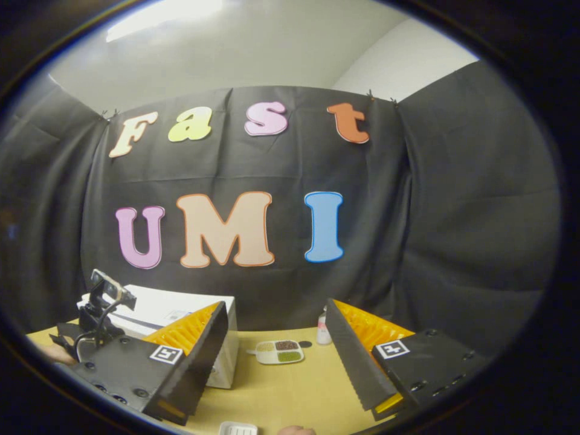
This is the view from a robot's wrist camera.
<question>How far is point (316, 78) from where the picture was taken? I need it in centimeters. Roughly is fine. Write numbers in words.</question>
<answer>One hundred seventy-one centimetres</answer>
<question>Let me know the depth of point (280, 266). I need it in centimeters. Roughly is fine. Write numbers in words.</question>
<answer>Seventy-four centimetres</answer>
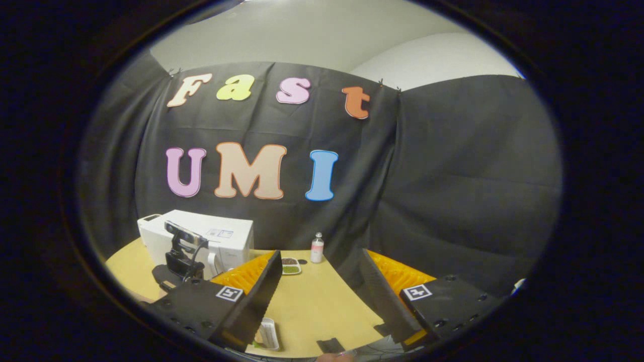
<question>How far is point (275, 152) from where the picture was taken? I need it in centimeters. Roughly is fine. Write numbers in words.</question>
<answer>Eighty-two centimetres</answer>
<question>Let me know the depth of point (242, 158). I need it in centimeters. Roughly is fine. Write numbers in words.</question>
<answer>Seventy-seven centimetres</answer>
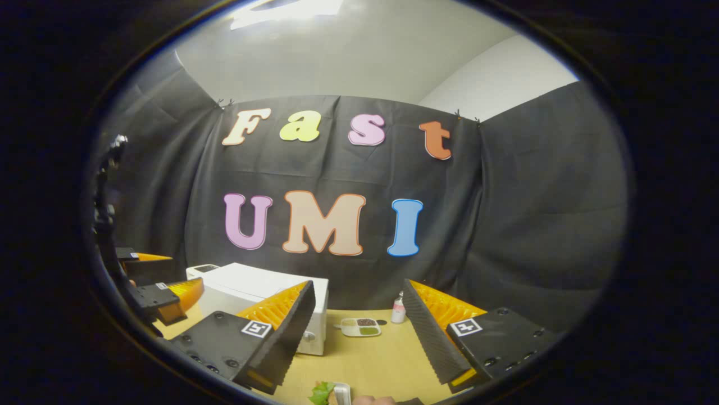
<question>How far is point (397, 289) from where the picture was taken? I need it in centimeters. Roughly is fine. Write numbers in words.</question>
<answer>Eighty-four centimetres</answer>
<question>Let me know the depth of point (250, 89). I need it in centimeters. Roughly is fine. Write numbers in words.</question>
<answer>One hundred twenty-nine centimetres</answer>
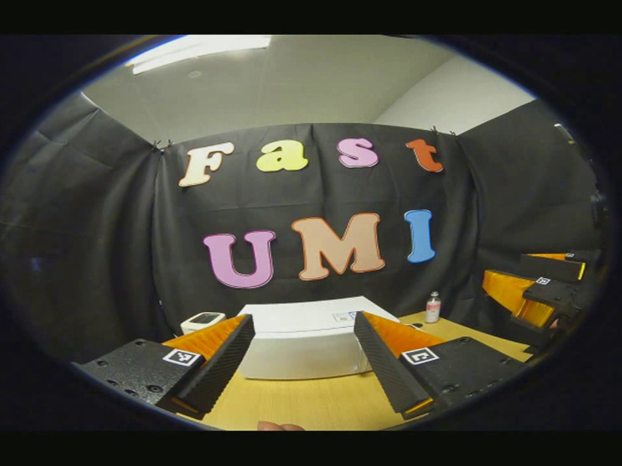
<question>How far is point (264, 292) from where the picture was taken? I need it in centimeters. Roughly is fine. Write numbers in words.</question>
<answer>Seventy centimetres</answer>
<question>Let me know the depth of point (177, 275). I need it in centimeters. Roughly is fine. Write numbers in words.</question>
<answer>Sixty-eight centimetres</answer>
